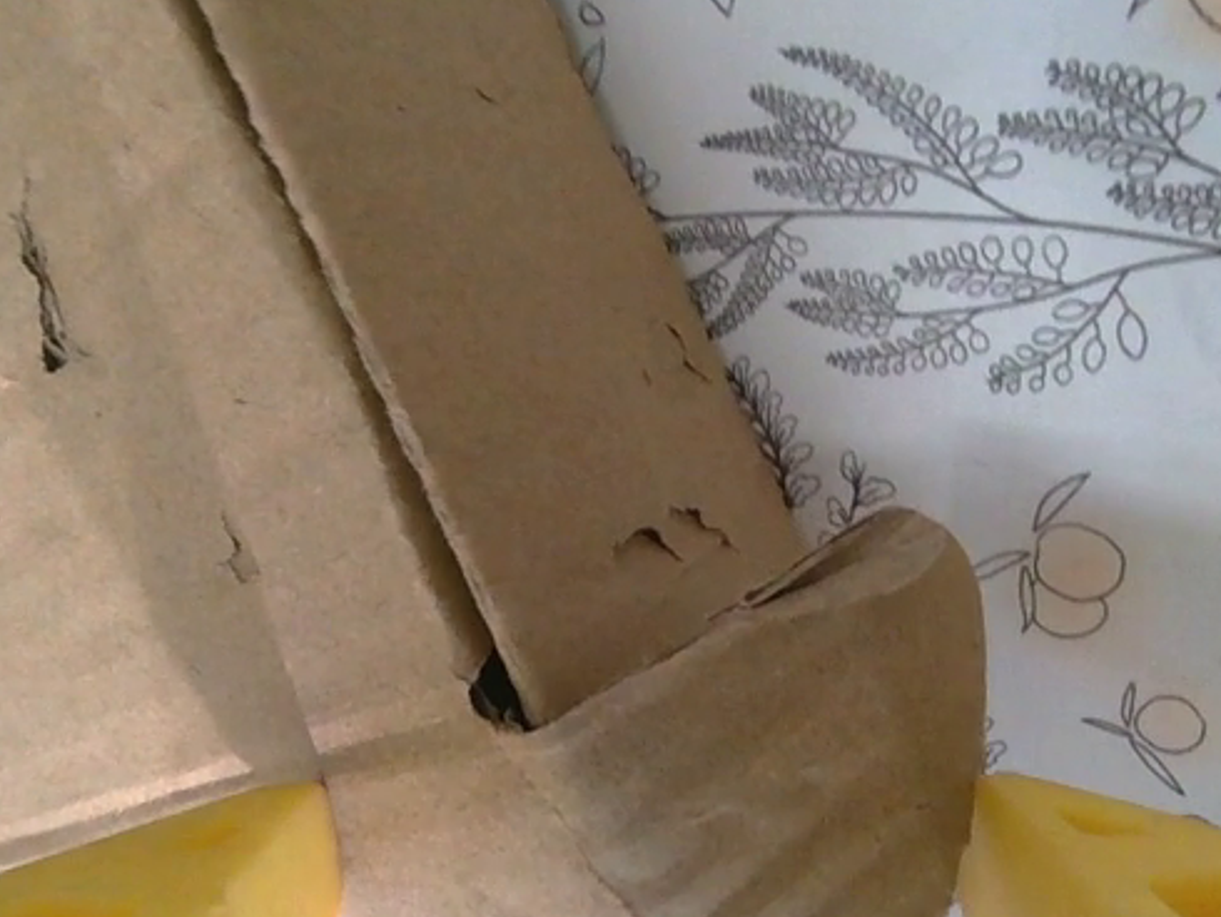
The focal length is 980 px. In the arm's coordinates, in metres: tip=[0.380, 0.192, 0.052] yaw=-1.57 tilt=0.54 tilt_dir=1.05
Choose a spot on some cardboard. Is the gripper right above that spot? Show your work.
Cardboard: at (150, 579)
Going straight down, the gripper lands at: (650, 825)
Offset right in the picture ≈ -0.049 m
Offset up in the picture ≈ 0.023 m
Picture right, in the arm's axes = (cos(yaw), sin(yaw)) = (cos(-1.57), sin(-1.57)) = (0.001, -1.000)
Picture up, in the arm's axes = (-sin(yaw), cos(yaw)) = (1.000, 0.001)
Move = offset right × picture right + offset up × picture up = -0.049 × (0.001, -1.000) + 0.023 × (1.000, 0.001) = (0.023, 0.049) m
Goal = tip + move = (0.380, 0.192) + (0.023, 0.049) = (0.403, 0.241) m
Length of the move = √(0.023² + 0.049²) = 0.054 m
Lined up (within 0.02 m)? 0.054 ≥ 0.02, so no
